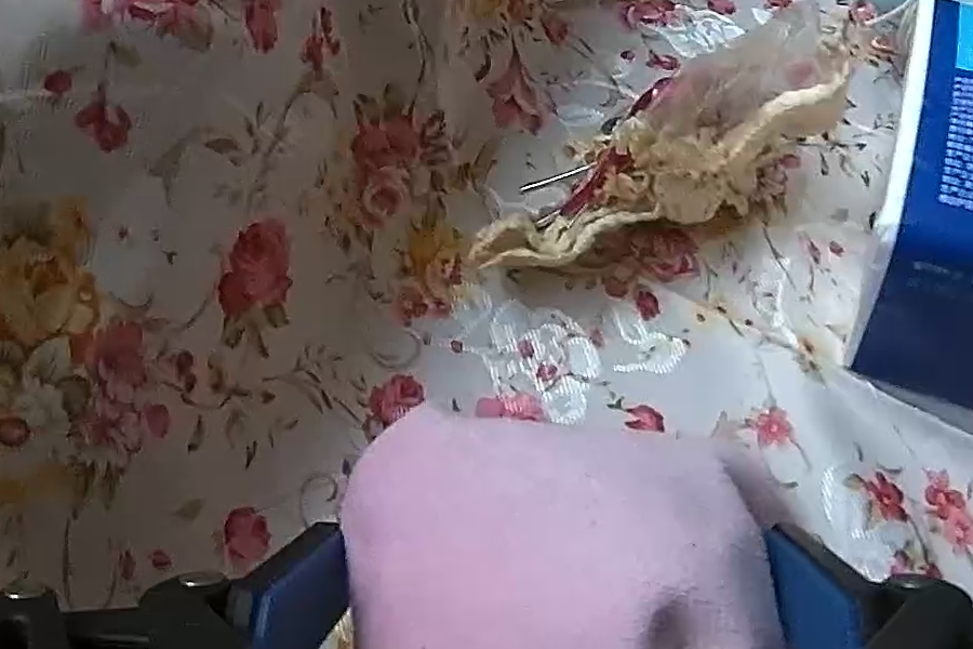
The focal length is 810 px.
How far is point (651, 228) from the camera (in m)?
0.214
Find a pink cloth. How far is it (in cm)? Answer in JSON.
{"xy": [559, 593], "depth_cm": 10.8}
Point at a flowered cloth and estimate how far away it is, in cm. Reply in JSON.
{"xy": [127, 51], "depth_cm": 12.9}
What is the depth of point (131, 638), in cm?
8.2
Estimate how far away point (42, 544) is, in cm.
12.6
